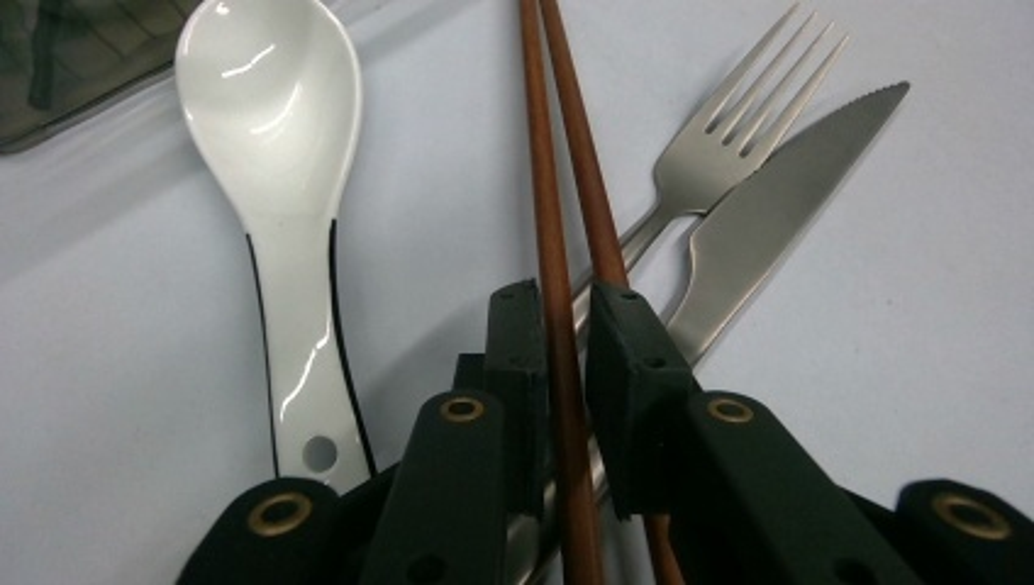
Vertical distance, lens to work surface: 0.114 m
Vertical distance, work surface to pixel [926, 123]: 0.000 m
